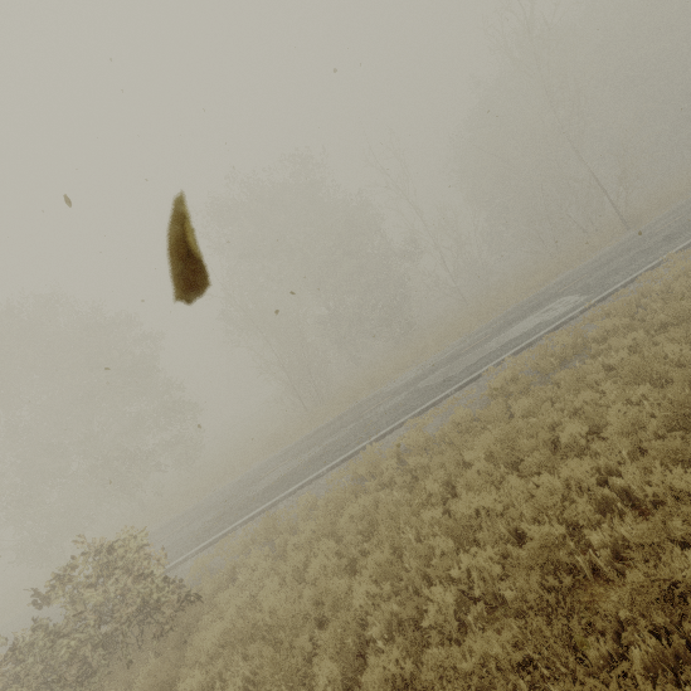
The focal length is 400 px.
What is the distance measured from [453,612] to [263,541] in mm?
7137

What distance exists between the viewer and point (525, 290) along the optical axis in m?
22.9

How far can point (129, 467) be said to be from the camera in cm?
2465

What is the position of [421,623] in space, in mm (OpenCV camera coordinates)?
(1003, 3644, 5388)

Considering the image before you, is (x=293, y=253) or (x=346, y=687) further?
(x=293, y=253)

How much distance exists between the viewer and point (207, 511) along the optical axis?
17.1 m

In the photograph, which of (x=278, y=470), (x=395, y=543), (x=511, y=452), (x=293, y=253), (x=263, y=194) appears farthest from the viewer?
(x=263, y=194)

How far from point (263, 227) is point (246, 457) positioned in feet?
52.4

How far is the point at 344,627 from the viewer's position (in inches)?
239

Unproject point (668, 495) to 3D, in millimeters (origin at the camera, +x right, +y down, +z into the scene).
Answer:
(3676, 1693, 4497)

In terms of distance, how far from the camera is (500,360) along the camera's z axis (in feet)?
43.8

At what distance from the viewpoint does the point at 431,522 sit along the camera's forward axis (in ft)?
23.4

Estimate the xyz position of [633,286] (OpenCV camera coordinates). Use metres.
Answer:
(9.45, -1.95, 12.77)

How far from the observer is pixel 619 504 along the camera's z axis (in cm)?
503

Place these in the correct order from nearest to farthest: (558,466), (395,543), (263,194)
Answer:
(558,466) < (395,543) < (263,194)

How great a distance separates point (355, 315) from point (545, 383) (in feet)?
68.5

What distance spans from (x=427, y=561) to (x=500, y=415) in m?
3.89

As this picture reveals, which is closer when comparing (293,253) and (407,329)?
(293,253)

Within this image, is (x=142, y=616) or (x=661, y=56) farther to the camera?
(x=661, y=56)

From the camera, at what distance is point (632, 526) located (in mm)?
4517

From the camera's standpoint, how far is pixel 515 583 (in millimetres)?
5009

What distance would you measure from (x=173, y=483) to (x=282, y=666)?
1138 inches

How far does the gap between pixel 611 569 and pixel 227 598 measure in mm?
7260
